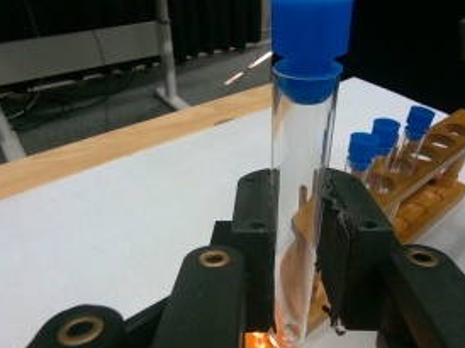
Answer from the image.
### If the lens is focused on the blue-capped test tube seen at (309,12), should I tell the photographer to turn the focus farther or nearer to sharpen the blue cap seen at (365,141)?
farther

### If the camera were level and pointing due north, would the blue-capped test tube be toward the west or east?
east

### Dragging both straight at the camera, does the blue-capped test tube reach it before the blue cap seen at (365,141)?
yes

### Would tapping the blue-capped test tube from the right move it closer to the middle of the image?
yes

